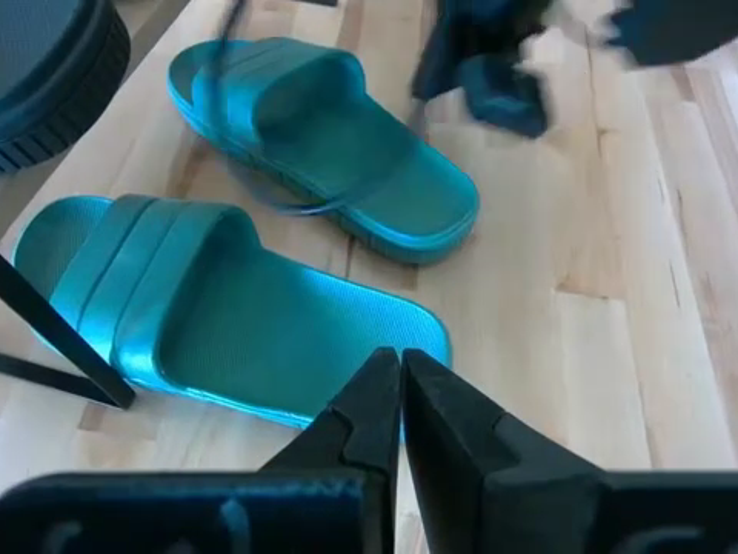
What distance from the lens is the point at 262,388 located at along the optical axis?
0.262 metres

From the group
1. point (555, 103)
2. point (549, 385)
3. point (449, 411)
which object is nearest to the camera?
point (449, 411)

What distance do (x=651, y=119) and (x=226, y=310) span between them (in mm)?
371

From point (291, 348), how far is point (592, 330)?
185mm

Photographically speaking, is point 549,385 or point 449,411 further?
point 549,385

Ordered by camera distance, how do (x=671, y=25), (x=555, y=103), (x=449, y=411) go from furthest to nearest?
(x=555, y=103) > (x=671, y=25) > (x=449, y=411)

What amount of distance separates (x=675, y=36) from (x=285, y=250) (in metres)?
0.239

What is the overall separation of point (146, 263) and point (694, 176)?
390 millimetres

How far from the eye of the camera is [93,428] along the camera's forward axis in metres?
0.265

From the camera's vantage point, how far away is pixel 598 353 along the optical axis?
0.992 ft

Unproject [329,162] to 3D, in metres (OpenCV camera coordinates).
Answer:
(-0.028, -0.080, 0.347)

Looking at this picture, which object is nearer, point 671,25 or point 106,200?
point 671,25

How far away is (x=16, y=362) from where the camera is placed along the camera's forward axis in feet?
0.922

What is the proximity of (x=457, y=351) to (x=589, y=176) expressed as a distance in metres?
0.183

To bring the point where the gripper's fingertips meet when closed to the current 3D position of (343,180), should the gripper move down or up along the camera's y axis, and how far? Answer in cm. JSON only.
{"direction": "up", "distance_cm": 8.5}

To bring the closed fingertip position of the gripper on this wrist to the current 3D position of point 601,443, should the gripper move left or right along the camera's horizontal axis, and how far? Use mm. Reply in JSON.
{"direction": "right", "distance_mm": 121}

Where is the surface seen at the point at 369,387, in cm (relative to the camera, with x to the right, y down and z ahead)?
(0.0, 1.8, 8.3)

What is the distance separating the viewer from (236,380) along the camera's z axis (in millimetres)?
262

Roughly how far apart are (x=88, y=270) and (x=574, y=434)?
276 millimetres

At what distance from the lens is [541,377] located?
29.2 cm

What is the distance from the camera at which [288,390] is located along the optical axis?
10.39 inches

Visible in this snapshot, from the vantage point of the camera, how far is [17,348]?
287 millimetres

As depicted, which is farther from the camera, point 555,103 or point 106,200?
point 555,103

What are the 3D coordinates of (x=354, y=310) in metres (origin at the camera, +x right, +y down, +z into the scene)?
(-0.009, 0.019, 0.288)

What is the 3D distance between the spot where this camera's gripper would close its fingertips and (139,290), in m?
0.189

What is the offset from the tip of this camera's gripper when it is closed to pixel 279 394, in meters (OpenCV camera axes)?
(-0.055, 0.042, 0.152)

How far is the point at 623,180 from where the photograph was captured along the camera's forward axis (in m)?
0.377
